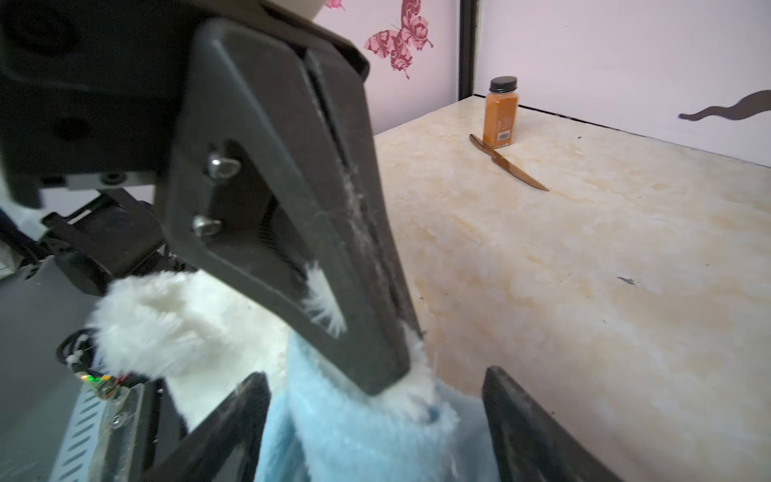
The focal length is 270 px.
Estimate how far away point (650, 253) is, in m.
0.29
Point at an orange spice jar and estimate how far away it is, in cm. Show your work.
Location: (502, 101)
Edge pixels: (485, 110), (515, 113)
Span in pixels = √((515 − 485)² + (113 − 110)²) = 30 px
Real span ≈ 5.0 cm
Distance = focal length × real span / span in pixels = 270 × 5.0 / 30 = 45.0 cm
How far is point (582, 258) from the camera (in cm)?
30.2
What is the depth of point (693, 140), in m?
0.43
